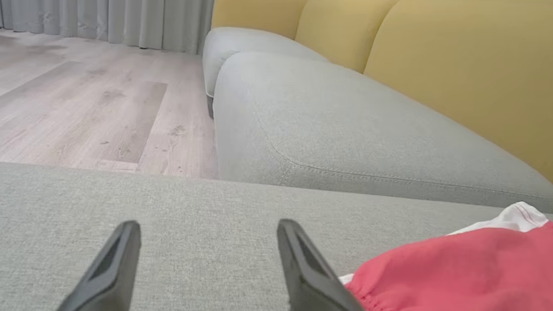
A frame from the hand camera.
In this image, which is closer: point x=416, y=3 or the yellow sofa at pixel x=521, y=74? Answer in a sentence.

The yellow sofa at pixel x=521, y=74 is nearer.

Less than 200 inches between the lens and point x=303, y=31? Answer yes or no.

yes

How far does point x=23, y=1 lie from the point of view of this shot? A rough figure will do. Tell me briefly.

Around 118 inches.

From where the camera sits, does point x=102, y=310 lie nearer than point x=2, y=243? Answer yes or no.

yes

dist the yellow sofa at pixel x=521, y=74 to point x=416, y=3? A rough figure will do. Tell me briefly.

Estimated: 24 inches.

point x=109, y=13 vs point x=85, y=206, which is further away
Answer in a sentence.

Point x=109, y=13 is further.

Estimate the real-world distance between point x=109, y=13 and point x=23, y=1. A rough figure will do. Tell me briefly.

About 31 inches.

